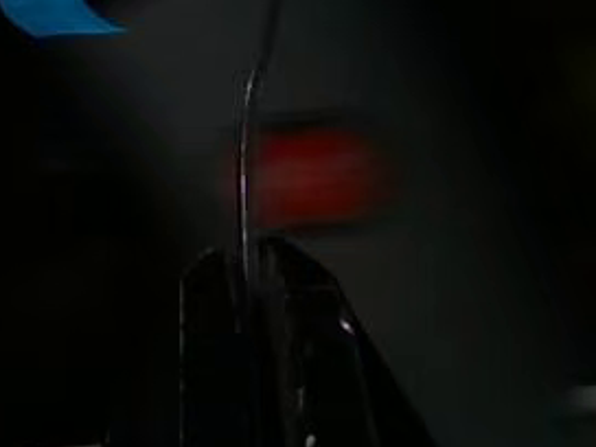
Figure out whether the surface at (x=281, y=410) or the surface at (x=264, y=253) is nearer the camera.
The surface at (x=281, y=410), I think.
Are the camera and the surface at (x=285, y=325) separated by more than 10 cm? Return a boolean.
false
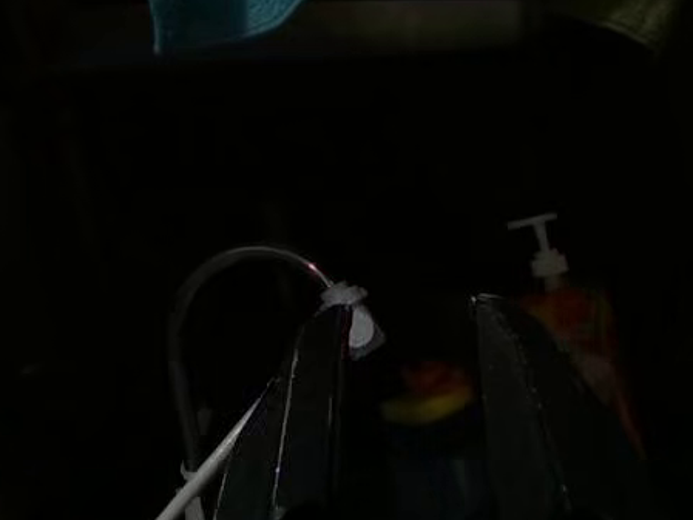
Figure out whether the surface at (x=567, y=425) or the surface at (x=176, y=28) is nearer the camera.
The surface at (x=567, y=425), I think.
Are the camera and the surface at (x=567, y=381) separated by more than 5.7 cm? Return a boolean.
true
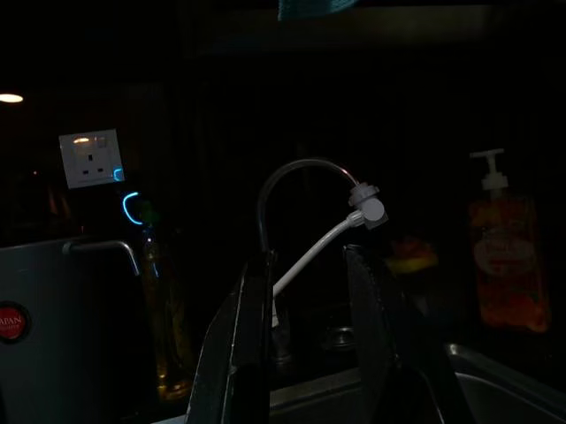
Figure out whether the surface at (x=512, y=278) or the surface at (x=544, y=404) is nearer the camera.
The surface at (x=544, y=404), I think.
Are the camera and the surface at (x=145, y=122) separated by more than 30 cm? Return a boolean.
true
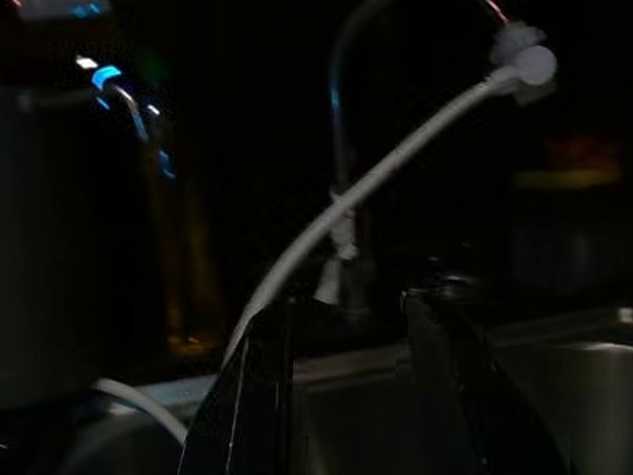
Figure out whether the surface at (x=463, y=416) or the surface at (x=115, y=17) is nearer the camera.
The surface at (x=463, y=416), I think.
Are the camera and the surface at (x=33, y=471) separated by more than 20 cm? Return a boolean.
true
